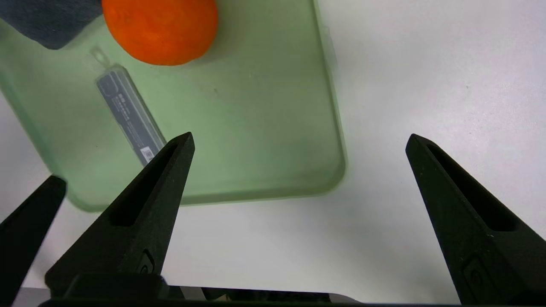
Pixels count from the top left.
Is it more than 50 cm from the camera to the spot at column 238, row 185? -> no
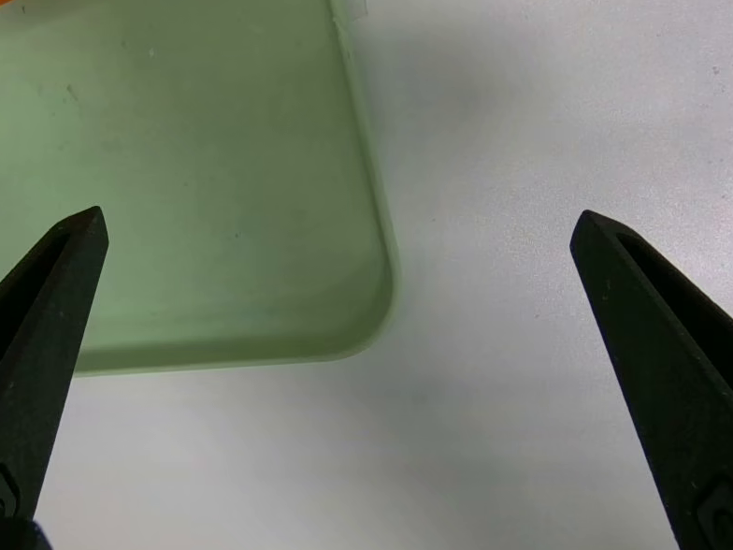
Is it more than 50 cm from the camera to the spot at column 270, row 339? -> no
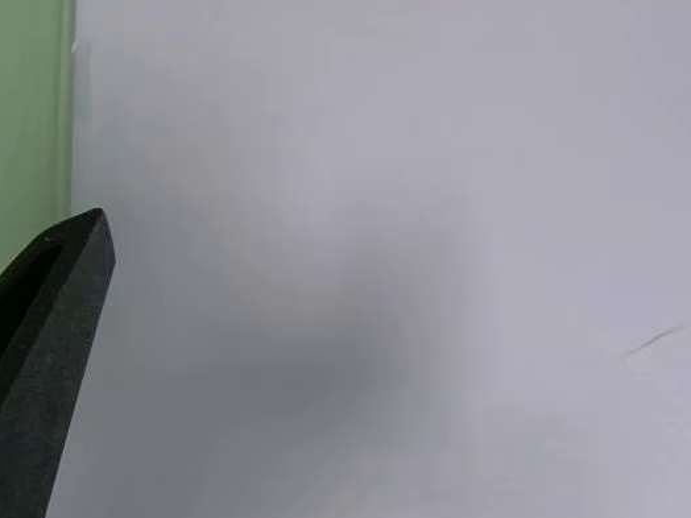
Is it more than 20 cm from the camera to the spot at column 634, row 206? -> yes
